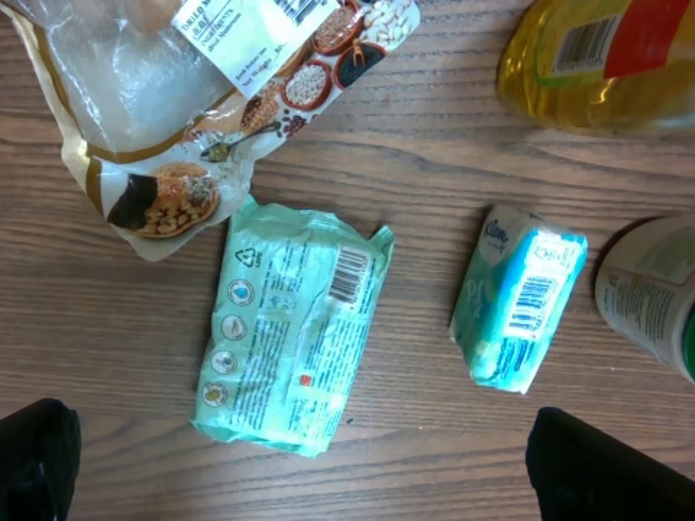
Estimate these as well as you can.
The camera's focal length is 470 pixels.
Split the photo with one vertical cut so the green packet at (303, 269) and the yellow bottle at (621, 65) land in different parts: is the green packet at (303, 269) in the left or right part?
Left
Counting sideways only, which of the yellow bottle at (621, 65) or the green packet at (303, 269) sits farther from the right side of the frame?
The green packet
